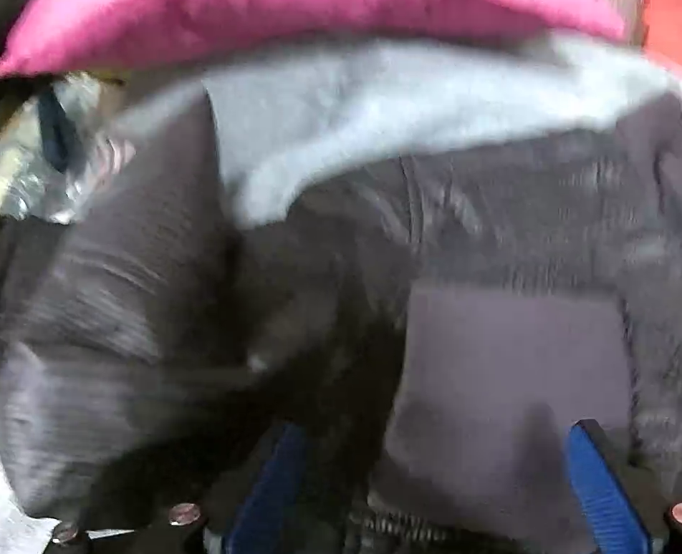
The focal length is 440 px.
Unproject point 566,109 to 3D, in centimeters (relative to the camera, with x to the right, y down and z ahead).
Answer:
(14.9, -12.0, 25.9)

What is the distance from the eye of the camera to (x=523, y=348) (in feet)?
0.521

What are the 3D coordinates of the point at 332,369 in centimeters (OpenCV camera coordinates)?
(-0.4, 3.3, 15.7)

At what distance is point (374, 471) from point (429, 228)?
11.8cm

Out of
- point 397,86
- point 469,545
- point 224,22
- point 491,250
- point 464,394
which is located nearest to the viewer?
point 469,545

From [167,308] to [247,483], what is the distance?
0.073m

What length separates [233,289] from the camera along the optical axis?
6.78 inches

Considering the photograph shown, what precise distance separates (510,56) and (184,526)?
0.333 meters

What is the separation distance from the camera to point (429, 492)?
12.7 centimetres

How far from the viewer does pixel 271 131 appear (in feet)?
1.011

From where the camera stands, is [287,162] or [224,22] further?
[287,162]

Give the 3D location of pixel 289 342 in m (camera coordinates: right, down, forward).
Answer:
(-0.019, 0.023, 0.157)

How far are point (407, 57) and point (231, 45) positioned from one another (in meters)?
0.123

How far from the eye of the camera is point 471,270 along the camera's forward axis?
0.617 ft

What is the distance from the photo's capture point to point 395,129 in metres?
0.276

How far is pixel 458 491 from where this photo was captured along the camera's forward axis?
12.6 centimetres

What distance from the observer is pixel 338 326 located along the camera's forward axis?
0.557 ft

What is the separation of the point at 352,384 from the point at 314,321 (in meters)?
0.029

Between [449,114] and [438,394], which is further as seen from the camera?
[449,114]

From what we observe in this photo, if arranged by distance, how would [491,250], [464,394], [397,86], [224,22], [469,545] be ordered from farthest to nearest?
[397,86]
[224,22]
[491,250]
[464,394]
[469,545]

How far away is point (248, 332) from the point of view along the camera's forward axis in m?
0.157

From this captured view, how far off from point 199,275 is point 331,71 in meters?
0.204

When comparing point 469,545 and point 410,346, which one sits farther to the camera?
point 410,346
